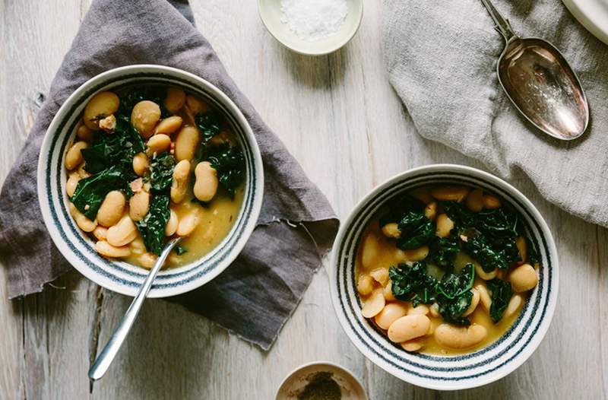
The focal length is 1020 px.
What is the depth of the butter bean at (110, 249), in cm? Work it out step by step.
Edges: (94, 244), (130, 254)
True span ≈ 2.5 cm
Span in the image = √((130 − 94)² + (254 − 244)²) = 37 px
Distance = focal length × true span ÷ span in the image = 1020 × 2.5 ÷ 37 = 68.9 cm
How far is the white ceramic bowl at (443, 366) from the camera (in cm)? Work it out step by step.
Edges: (328, 276), (559, 276)
True span ≈ 15.6 cm
Span in the image = 559 − 328 = 231 px
Distance = focal length × true span ÷ span in the image = 1020 × 15.6 ÷ 231 = 68.9 cm
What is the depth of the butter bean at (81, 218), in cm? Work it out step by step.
Edges: (68, 204), (97, 225)
True span ≈ 2.4 cm
Span in the image = √((97 − 68)² + (225 − 204)²) = 36 px
Distance = focal length × true span ÷ span in the image = 1020 × 2.4 ÷ 36 = 68.0 cm
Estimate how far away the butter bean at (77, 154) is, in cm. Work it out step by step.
Edges: (79, 140), (70, 170)
True span ≈ 2.1 cm
Span in the image = √((79 − 70)² + (170 − 140)²) = 31 px
Distance = focal length × true span ÷ span in the image = 1020 × 2.1 ÷ 31 = 69.1 cm
